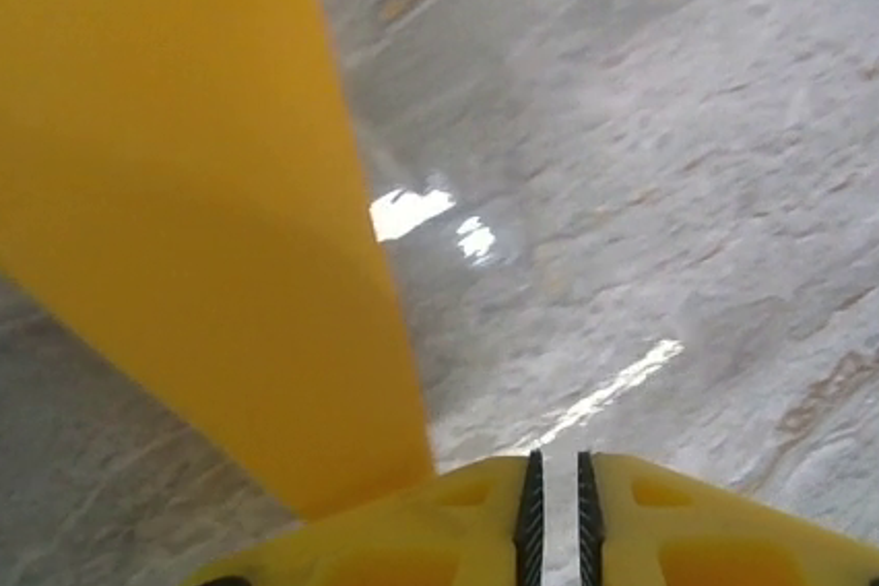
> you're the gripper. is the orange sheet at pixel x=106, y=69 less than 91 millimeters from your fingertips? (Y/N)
Y
